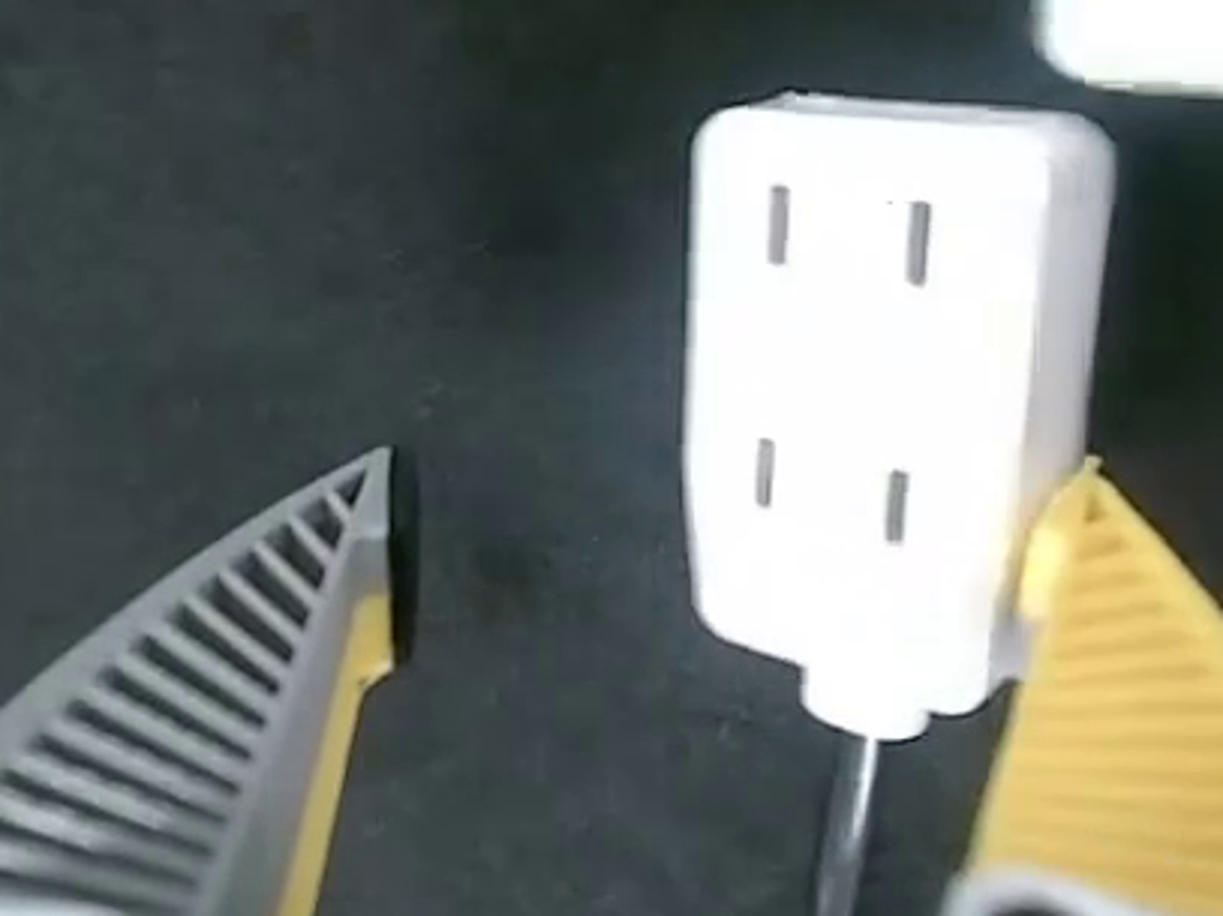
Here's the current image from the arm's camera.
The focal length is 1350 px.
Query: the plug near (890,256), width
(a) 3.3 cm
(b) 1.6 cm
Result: a
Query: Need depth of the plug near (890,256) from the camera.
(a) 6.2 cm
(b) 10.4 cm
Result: b
